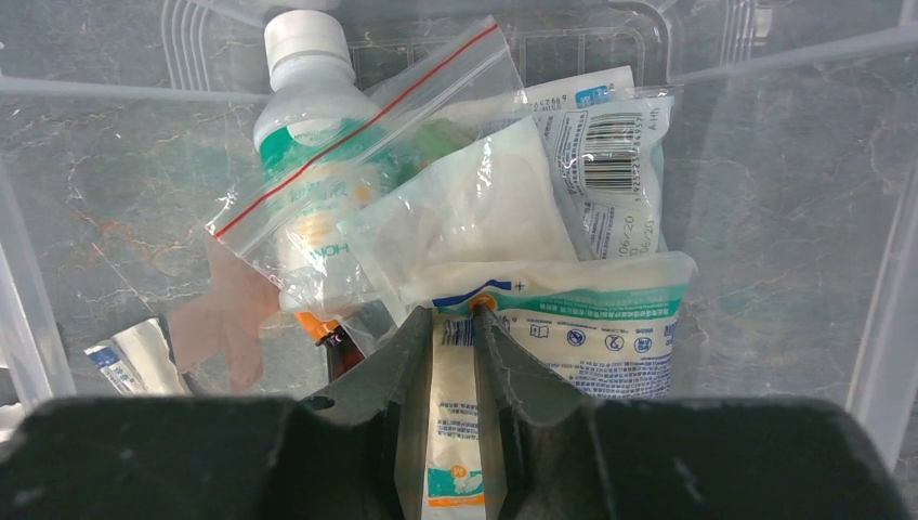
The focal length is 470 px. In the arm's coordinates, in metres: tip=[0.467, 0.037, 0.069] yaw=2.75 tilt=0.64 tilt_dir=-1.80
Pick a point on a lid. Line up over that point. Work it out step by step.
Lid: at (301, 31)
Spot straight below the gripper: (451, 314)
Gap right in the picture ≈ -0.055 m
Gap up in the picture ≈ 0.090 m
Picture right, in the arm's axes = (cos(yaw), sin(yaw)) = (cos(2.75), sin(2.75)) = (-0.924, 0.382)
Picture up, in the arm's axes = (-sin(yaw), cos(yaw)) = (-0.382, -0.924)
Move = gap right · picture right + gap up · picture up = -0.055 · (-0.924, 0.382) + 0.090 · (-0.382, -0.924) = (0.016, -0.104) m
New position = tip + move = (0.467, 0.037) + (0.016, -0.104) = (0.483, -0.067) m
Length of the move = √(0.016² + (-0.104)²) = 0.105 m
Lined up already (within 0.02 m)? 0.105 ≥ 0.02, so no
